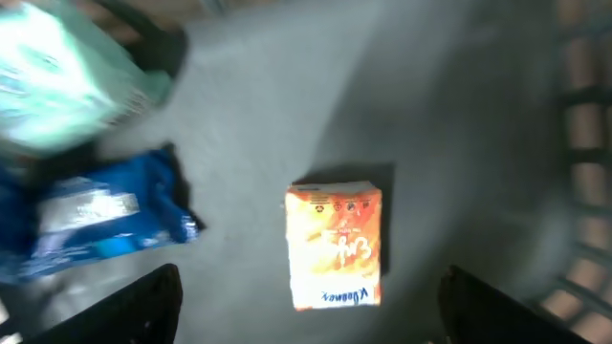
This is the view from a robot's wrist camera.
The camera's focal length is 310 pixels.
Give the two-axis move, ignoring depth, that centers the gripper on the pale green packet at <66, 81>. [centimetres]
Roughly 9.9 centimetres to the left and 5.0 centimetres up.
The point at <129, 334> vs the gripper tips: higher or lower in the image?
In the image, the point at <129, 334> appears lower than the gripper tips.
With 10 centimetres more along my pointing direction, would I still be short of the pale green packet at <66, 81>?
No.
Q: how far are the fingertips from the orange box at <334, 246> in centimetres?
The orange box is 7.7 centimetres away.
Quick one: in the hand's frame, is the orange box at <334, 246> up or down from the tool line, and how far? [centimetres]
The up/down move of the end effector in its own frame that lines it up with the orange box at <334, 246> is 3.9 centimetres down.
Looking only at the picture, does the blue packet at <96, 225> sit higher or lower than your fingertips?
The blue packet at <96, 225> is higher in the picture.
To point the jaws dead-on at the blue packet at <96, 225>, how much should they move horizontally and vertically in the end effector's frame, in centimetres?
Aligning the claw with the blue packet at <96, 225> in the gripper's frame takes 11.5 centimetres to the left and 2.8 centimetres down.
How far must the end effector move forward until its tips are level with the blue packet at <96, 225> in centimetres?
6.7 centimetres from the fingertips.
